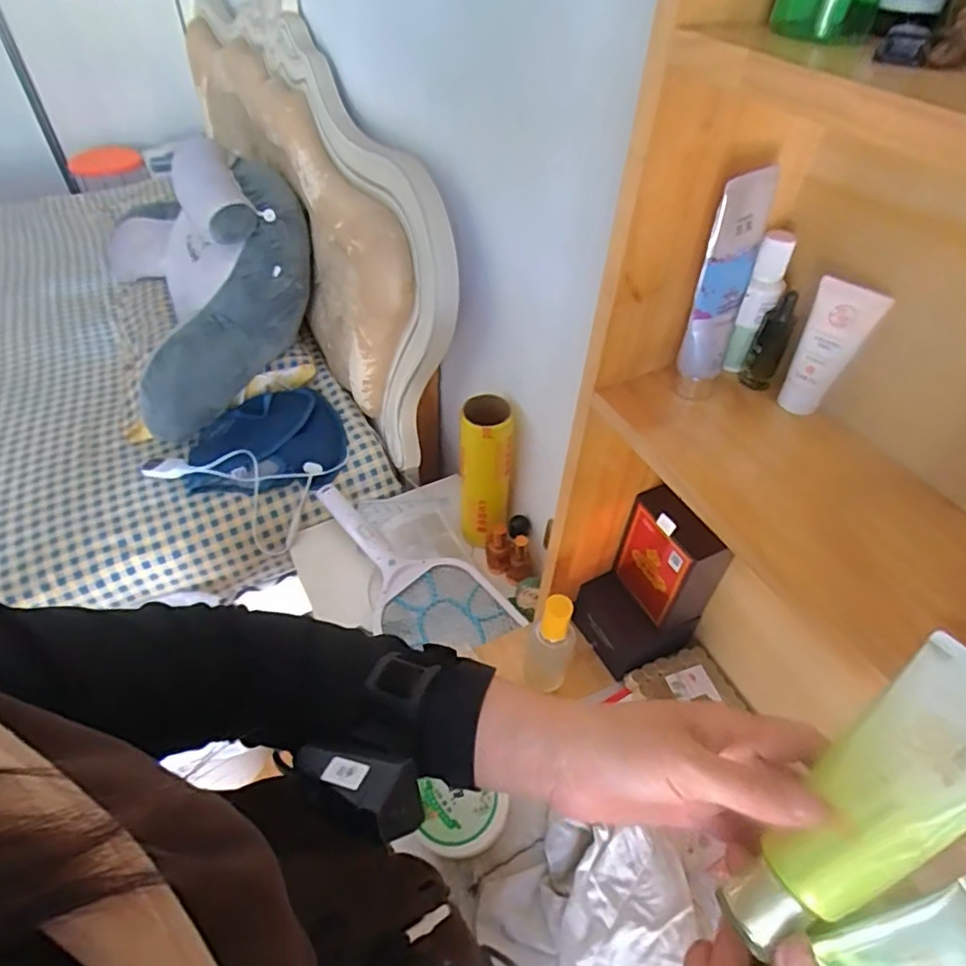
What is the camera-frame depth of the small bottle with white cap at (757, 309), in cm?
44.9
